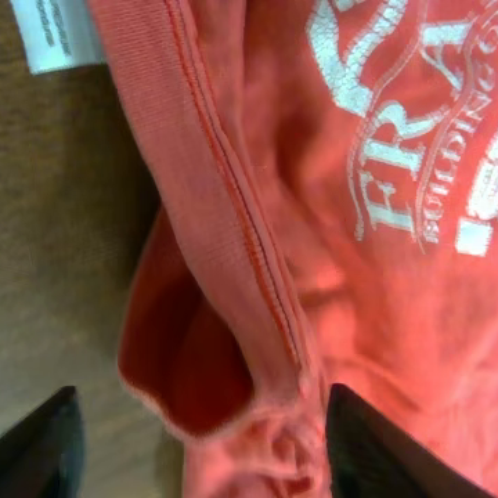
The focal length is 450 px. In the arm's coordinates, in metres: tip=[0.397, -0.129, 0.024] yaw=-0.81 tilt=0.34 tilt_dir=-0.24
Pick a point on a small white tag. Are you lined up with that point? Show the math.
Small white tag: at (60, 35)
Where the gripper would land: (186, 373)
Gap right in the image: about -0.024 m
Gap up in the image: about 0.076 m
Image right, in the arm's axes = (cos(yaw), sin(yaw)) = (cos(-0.81), sin(-0.81)) = (0.689, -0.724)
Image up, in the arm's axes = (-sin(yaw), cos(yaw)) = (0.724, 0.689)
Move = gap right * image right + gap up * image up = -0.024 * (0.689, -0.724) + 0.076 * (0.724, 0.689) = (0.038, 0.070) m
New position = tip + move = (0.397, -0.129) + (0.038, 0.070) = (0.435, -0.059) m
Length of the move = sqrt(0.038^2 + 0.070^2) = 0.080 m
Lined up (within 0.02 m)? 0.080 >= 0.02, so no
